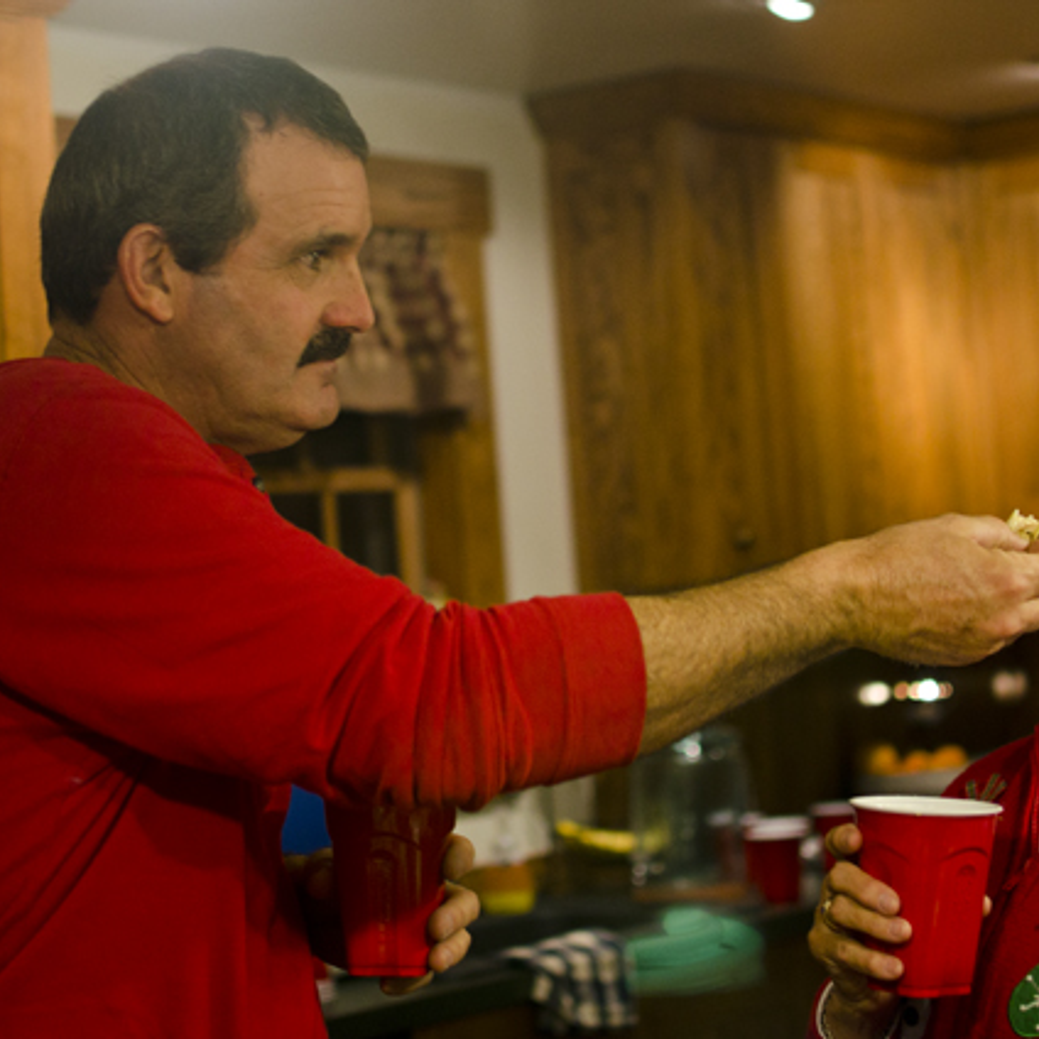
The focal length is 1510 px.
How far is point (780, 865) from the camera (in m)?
3.023
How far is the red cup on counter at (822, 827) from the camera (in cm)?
327.3
